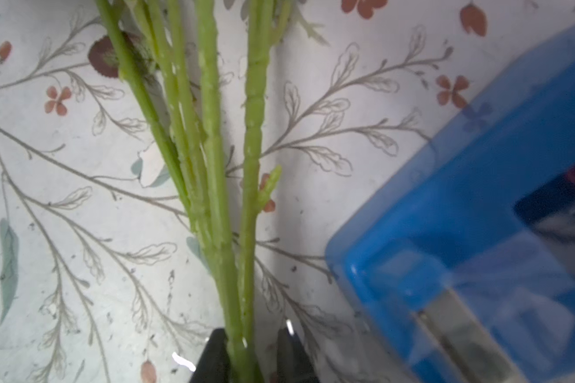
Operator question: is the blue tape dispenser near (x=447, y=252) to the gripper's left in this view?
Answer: No.
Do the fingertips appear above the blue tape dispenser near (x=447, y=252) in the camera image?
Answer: No.
